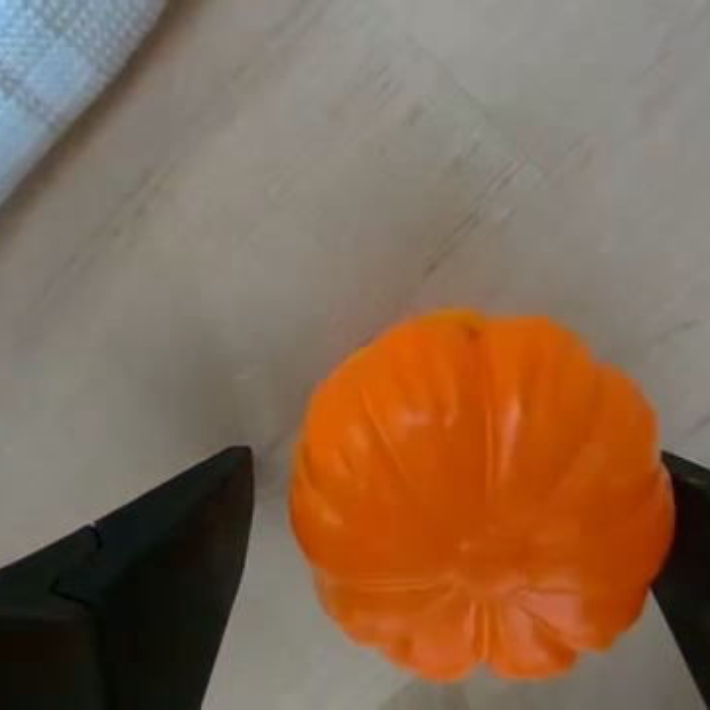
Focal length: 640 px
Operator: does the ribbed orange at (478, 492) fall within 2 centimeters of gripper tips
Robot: no
